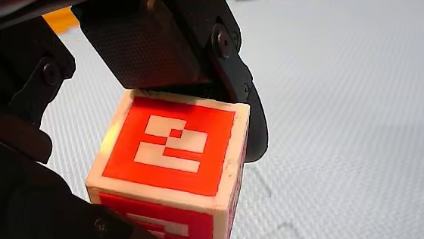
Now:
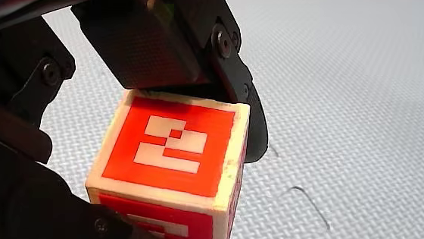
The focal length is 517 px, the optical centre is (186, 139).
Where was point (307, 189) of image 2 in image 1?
[295, 224]
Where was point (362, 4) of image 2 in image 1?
[357, 19]
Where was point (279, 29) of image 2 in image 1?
[276, 59]
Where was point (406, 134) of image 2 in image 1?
[388, 161]
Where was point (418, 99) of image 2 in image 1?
[403, 122]
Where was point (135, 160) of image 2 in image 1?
moved
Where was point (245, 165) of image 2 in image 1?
[243, 206]
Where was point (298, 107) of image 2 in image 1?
[291, 143]
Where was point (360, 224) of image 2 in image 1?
out of view
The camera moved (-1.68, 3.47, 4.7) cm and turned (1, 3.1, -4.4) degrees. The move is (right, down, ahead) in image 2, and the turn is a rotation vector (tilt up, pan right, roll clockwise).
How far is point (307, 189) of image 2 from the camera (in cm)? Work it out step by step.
In image 1: (295, 224)
Lens distortion: too large to triangulate
Depth by eye ≈ 25.2 cm
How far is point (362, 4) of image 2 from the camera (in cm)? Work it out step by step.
In image 1: (357, 19)
Lens distortion: too large to triangulate
Depth by eye ≈ 53.3 cm
